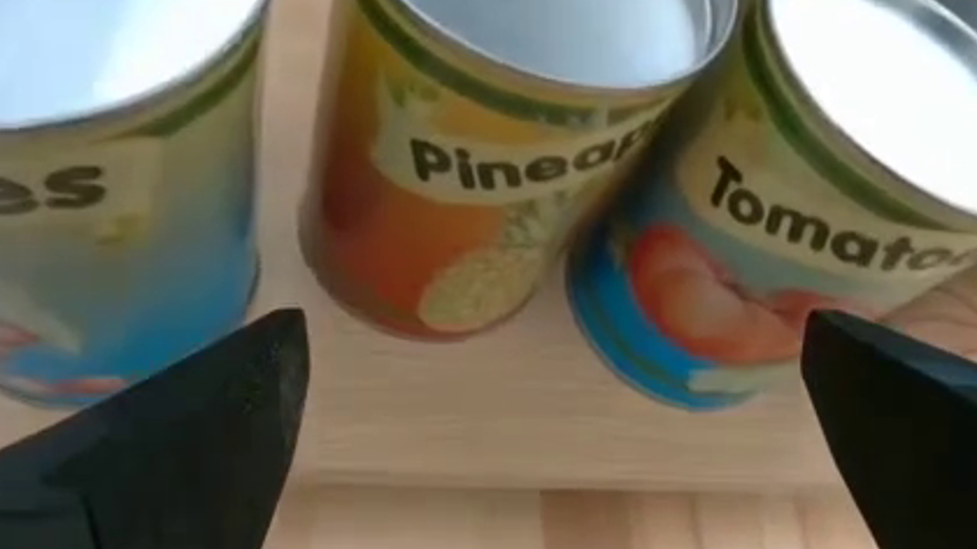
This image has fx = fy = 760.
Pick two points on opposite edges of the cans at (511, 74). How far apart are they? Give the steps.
Actual span ≈ 5.8 cm
Edges: (329, 53), (681, 94)
Span in the image = √((681 − 329)² + (94 − 53)²) = 354 px
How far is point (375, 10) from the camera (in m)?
0.109
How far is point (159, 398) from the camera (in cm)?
7.6
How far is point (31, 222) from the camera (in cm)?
9.4
